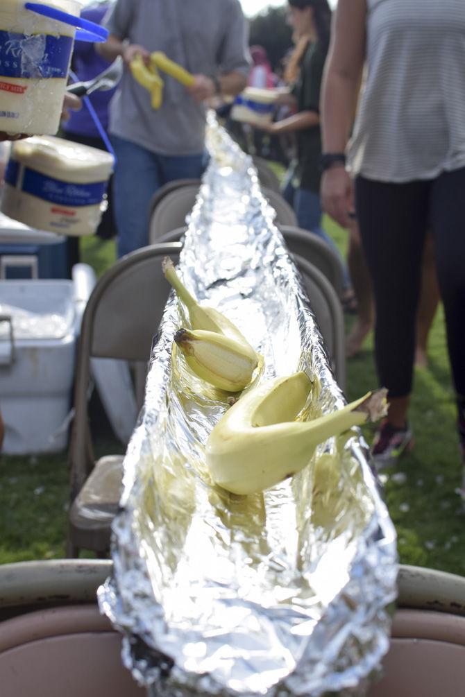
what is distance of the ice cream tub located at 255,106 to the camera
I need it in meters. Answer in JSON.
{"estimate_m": 4.4}
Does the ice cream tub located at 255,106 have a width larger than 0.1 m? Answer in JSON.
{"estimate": true}
